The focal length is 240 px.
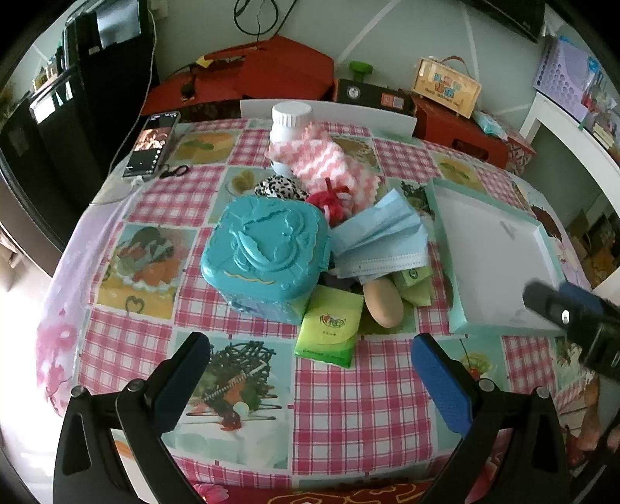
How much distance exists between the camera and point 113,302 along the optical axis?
20.1 cm

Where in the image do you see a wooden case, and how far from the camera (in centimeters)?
(446, 87), 46.5 centimeters

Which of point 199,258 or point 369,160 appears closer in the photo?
point 199,258

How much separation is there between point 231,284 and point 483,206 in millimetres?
412

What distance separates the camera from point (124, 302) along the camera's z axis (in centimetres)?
20.4

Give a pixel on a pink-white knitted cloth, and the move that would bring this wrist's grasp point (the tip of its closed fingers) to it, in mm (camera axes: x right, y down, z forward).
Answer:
[329, 158], offset (24, -156, 116)

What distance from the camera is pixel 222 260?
5.85 inches

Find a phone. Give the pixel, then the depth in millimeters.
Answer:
(152, 145), 321 millimeters

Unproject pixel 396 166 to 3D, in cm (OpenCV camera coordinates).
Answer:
(15.2, -17.4, 36.5)

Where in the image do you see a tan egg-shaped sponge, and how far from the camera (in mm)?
[384,302], 201 mm

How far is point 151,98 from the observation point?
1.361 ft

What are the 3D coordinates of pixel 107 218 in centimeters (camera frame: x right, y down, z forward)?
(-30.7, -7.4, 26.1)

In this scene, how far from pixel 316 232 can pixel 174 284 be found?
166mm

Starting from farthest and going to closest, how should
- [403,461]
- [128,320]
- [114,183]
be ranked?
[114,183] > [128,320] > [403,461]

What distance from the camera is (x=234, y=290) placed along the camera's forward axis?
147mm

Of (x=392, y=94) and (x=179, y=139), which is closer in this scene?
(x=179, y=139)

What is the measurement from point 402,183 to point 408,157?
0.313ft

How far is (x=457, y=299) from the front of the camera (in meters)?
0.207

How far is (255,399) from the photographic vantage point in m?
0.176

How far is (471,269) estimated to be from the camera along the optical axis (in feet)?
0.850

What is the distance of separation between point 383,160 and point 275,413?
1.313ft

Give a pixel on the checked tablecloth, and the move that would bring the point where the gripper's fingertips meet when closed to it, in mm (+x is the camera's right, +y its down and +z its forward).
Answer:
(348, 406), offset (34, 84, 45)

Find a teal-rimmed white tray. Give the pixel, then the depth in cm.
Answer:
(499, 264), 26.7 cm
